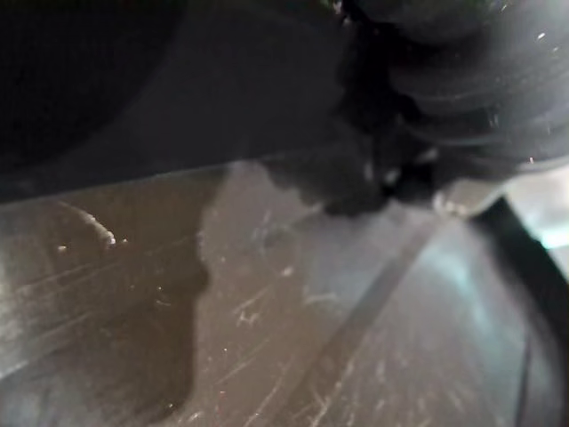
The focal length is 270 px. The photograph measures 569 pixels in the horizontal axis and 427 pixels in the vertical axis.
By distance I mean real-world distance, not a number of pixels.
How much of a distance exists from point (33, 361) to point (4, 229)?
0.094 ft

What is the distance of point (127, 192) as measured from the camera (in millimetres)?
76

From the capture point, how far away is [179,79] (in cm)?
8.7

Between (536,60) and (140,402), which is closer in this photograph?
(140,402)

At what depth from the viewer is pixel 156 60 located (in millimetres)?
75

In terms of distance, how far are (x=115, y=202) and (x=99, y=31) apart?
61mm

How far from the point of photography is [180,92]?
0.089 m

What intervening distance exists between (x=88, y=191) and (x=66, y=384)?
44 mm

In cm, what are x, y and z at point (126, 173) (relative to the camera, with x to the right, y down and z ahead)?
(-4.8, -1.4, 7.8)

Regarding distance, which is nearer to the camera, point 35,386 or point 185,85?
point 35,386

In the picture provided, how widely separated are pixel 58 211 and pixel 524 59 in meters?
0.150

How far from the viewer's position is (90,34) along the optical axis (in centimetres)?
8.9

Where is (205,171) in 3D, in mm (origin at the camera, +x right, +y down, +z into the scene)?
(-34, -20, 106)

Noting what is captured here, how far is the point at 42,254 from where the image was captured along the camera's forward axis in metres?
0.059

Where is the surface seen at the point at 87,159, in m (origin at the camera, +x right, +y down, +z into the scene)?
(-0.053, -0.016, 0.070)

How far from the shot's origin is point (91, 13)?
0.281 ft

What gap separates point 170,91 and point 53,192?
4.4 cm

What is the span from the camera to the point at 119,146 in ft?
0.248

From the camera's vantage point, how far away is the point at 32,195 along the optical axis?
0.062 metres

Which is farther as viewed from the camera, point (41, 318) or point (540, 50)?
point (540, 50)
